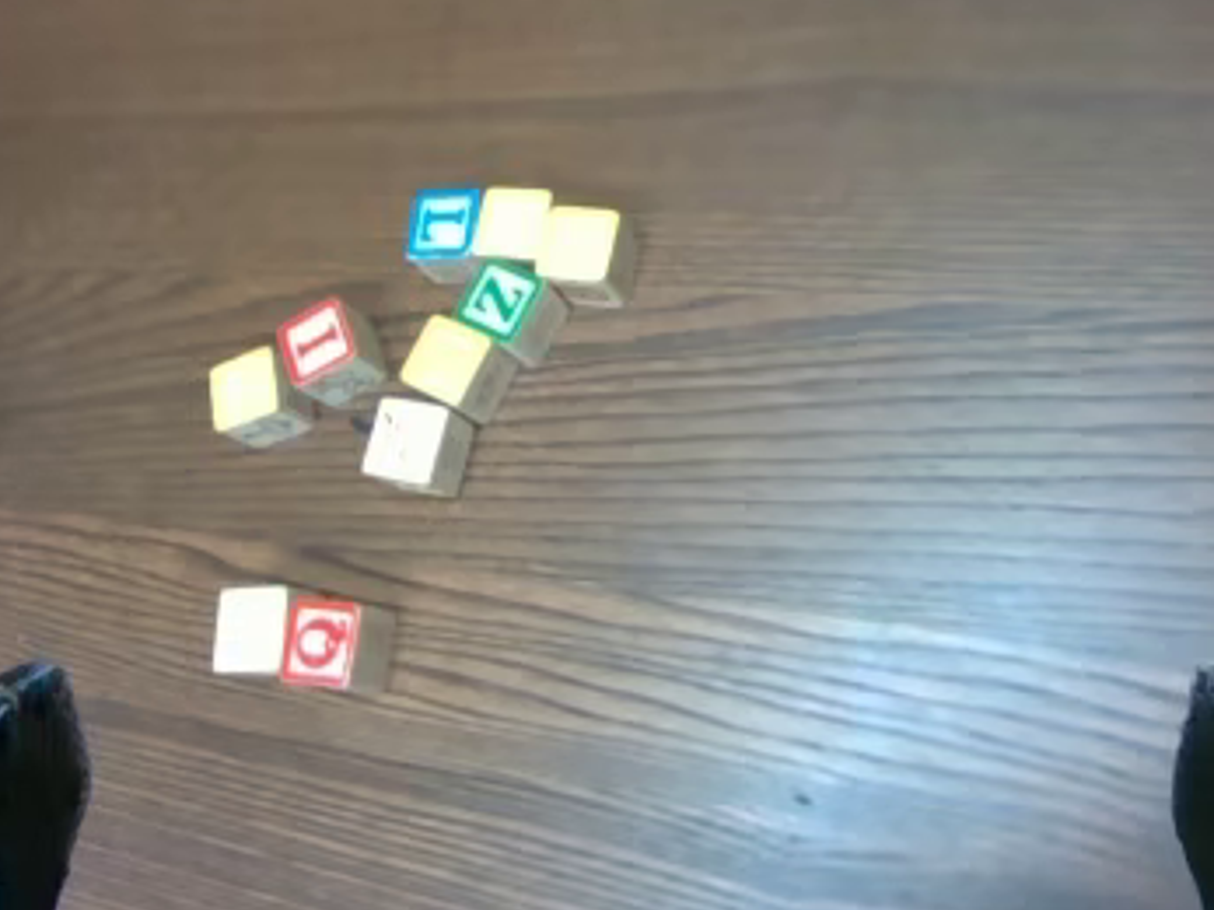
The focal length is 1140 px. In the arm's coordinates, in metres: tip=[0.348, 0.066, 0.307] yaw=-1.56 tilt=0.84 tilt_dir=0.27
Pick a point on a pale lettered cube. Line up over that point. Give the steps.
Pale lettered cube: at (418, 439)
Spot straight below the gripper: (887, 754)
Offset right in the image ≈ -0.168 m
Offset up in the image ≈ 0.113 m
Image right, in the arm's axes = (cos(yaw), sin(yaw)) = (cos(-1.56), sin(-1.56)) = (0.011, -1.000)
Image up, in the arm's axes = (-sin(yaw), cos(yaw)) = (1.000, 0.011)
Move = offset right · image right + offset up · image up = -0.168 · (0.011, -1.000) + 0.113 · (1.000, 0.011) = (0.111, 0.169) m
Target = tip + move = (0.348, 0.066) + (0.111, 0.169) = (0.459, 0.235) m
Distance to move = √(0.111² + 0.169²) = 0.202 m
Already lined up (within 0.02 m)? 0.202 ≥ 0.02, so no
